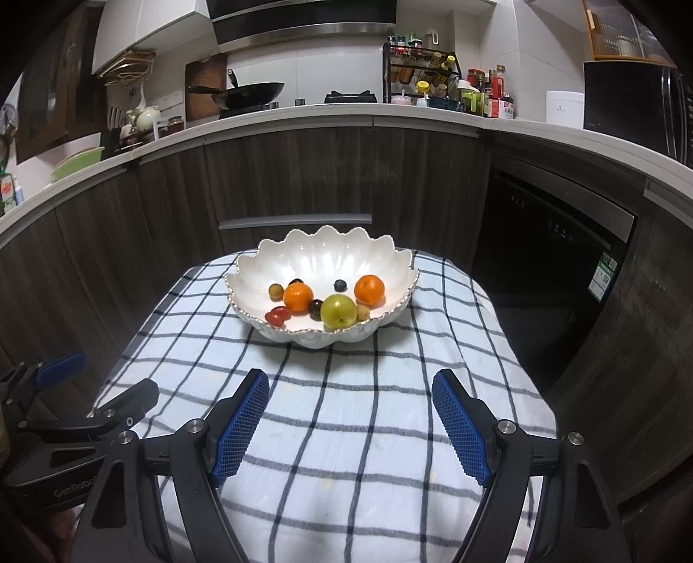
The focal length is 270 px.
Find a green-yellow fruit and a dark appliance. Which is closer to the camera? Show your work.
Green-yellow fruit: pixel (338, 311), depth ≈ 33.5 cm
Dark appliance: pixel (552, 245), depth ≈ 46.8 cm
Comparison: 33.5 < 46.8
Closer to the camera: green-yellow fruit
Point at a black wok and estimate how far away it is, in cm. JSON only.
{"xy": [251, 94], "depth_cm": 77.0}
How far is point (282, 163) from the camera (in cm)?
77.8
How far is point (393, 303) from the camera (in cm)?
37.5
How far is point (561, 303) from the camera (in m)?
0.451
